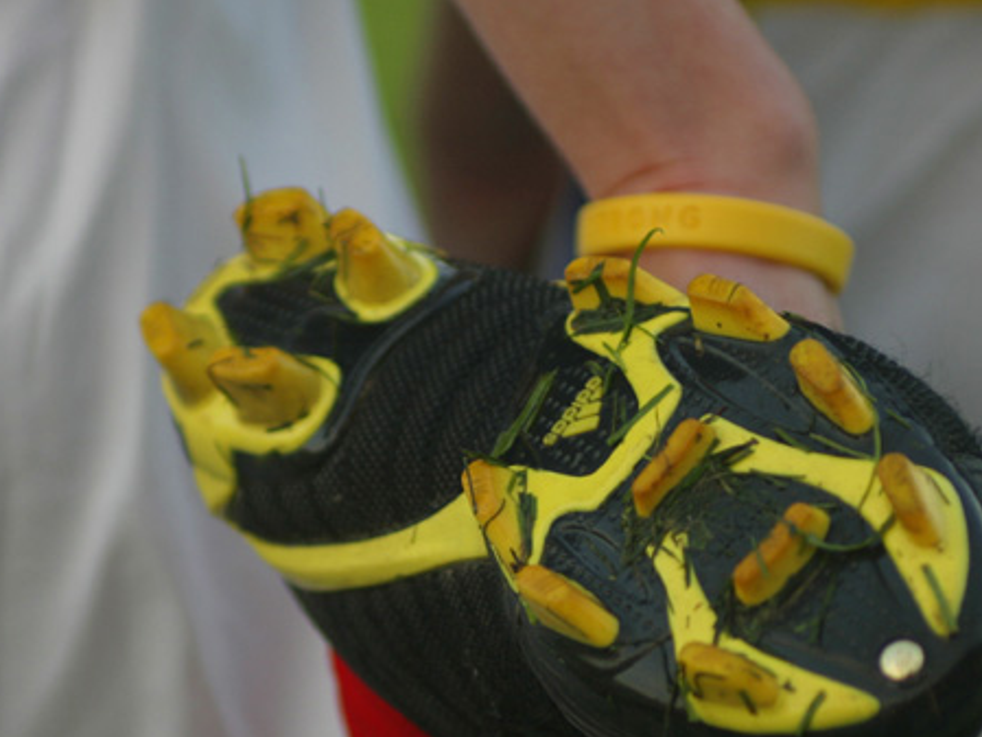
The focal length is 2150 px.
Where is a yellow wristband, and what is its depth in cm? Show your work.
Position in the image: (718, 230)
Endpoints: (578, 215), (854, 246)
Size in the image = sqrt((854 - 578)^2 + (246 - 215)^2) = 278 px
Physical size ≈ 6.6 cm
Distance = focal length * physical size / size in the image = 2150 * 6.6 / 278 = 51.0 cm
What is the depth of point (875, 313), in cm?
79.4
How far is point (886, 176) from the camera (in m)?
0.771
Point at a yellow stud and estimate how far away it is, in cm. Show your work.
Position in the image: (615, 283)
Endpoints: (565, 274), (683, 296)
Size in the image = sqrt((683 - 565)^2 + (296 - 274)^2) = 120 px
Physical size ≈ 2.6 cm
Distance = focal length * physical size / size in the image = 2150 * 2.6 / 120 = 46.6 cm
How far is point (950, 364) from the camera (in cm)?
78.4
